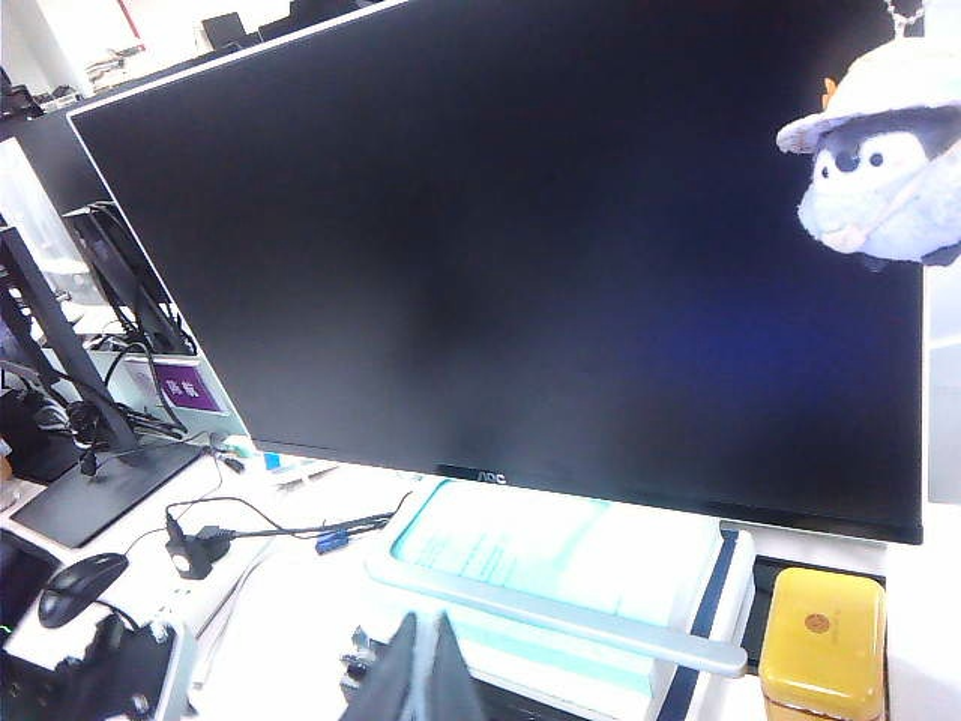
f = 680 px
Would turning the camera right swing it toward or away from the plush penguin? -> toward
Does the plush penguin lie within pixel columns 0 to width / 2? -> no
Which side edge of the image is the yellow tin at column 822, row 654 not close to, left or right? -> left
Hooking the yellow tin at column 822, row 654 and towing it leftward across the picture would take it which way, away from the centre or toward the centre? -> toward the centre
